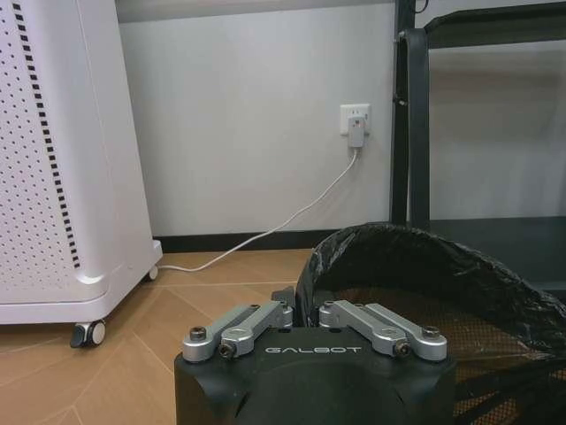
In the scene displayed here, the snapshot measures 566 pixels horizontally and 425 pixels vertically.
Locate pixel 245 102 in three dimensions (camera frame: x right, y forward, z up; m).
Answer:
(-0.111, 0.989, 0.324)

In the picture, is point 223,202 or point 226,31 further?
point 223,202

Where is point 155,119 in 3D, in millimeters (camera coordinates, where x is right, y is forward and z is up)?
(-377, 1011, 283)

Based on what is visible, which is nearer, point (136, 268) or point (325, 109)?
point (136, 268)

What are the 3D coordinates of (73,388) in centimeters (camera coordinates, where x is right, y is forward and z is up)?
(-34.2, 55.8, -27.9)

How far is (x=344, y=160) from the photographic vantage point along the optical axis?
102.5 cm

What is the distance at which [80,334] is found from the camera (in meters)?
0.635

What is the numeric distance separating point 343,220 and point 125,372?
0.711 metres

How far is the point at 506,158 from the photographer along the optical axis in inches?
39.66

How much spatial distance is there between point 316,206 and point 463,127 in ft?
1.572

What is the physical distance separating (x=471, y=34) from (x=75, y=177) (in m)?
0.845

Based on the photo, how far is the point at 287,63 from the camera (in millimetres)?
956

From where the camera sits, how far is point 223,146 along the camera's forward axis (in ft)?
3.369

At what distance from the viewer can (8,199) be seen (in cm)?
58.1

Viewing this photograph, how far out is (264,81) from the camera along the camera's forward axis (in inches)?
38.22

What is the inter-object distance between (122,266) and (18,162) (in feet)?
0.884

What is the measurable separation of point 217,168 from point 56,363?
2.055 ft

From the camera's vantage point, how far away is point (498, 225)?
952 millimetres

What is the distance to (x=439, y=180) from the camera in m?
1.033

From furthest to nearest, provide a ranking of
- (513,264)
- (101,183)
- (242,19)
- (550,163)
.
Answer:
(550,163)
(242,19)
(513,264)
(101,183)

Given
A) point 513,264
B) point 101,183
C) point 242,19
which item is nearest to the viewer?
point 101,183

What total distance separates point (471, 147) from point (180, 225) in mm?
906

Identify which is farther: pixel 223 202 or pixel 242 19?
pixel 223 202
